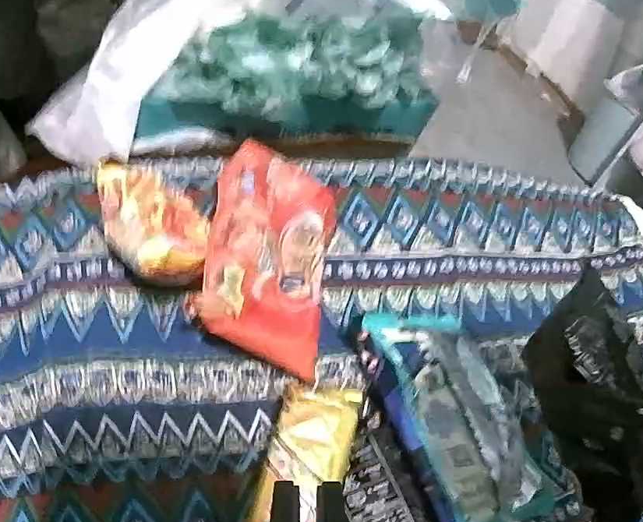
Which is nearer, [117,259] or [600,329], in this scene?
[600,329]

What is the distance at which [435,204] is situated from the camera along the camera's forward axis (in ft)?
1.30

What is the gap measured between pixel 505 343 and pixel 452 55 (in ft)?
1.02

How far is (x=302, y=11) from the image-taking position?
0.54 meters

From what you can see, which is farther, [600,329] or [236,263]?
[236,263]

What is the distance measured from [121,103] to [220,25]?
130 mm

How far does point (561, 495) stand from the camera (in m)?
0.27

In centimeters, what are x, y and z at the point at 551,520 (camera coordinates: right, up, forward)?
(15.8, -16.4, 25.7)

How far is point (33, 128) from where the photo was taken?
44.5 centimetres

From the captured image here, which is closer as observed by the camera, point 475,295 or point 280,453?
point 280,453

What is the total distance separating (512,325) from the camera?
0.36 meters

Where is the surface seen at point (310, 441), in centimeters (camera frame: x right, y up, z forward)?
(-0.5, -8.9, 22.5)

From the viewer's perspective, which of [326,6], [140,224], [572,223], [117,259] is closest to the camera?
[140,224]

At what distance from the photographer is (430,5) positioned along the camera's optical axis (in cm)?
42.0

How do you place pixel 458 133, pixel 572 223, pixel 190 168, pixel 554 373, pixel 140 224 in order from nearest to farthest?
pixel 554 373, pixel 140 224, pixel 190 168, pixel 572 223, pixel 458 133

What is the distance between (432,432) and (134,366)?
17.2 cm

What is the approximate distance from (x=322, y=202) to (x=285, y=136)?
0.698 ft

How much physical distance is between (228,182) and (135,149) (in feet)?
0.64

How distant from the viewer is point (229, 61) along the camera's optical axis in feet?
1.37

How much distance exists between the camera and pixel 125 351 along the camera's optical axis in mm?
255

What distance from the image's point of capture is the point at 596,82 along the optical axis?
1.44 meters

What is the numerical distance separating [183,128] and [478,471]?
39.9cm

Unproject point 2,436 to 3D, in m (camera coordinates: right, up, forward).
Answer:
(-0.184, -0.091, 0.215)
